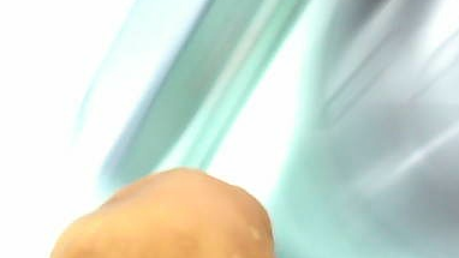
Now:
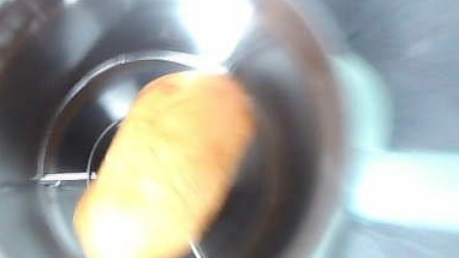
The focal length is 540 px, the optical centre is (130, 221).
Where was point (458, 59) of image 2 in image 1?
out of view
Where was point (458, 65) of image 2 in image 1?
out of view
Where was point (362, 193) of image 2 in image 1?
out of view
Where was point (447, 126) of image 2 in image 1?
out of view
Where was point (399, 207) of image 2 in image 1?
out of view
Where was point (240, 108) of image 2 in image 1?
out of view
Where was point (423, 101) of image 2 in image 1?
out of view
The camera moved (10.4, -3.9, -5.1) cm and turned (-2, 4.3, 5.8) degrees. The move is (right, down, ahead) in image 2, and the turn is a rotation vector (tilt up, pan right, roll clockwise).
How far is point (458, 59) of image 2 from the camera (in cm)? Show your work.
Match in image 1: out of view, so can't triangulate
Depth ≈ 31.5 cm
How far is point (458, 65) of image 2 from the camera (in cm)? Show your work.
Match in image 1: out of view, so can't triangulate
Depth ≈ 31.5 cm
